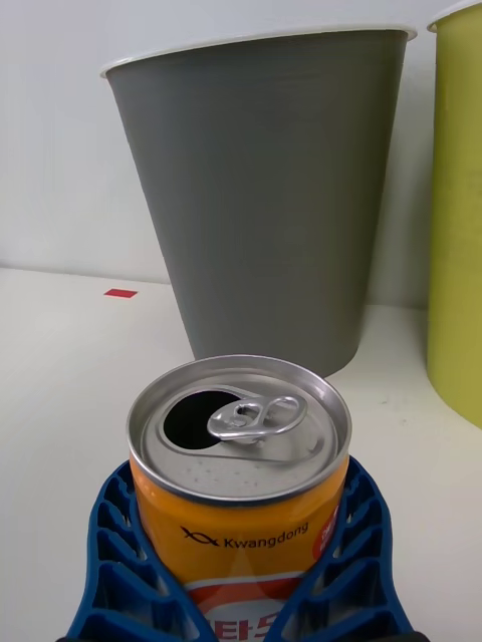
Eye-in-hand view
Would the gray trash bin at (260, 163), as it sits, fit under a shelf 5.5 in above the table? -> no
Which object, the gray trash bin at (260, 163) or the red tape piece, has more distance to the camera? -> the red tape piece
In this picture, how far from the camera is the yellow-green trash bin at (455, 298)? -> approximately 9.5 in
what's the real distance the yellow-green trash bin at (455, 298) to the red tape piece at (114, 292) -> approximately 15.9 in
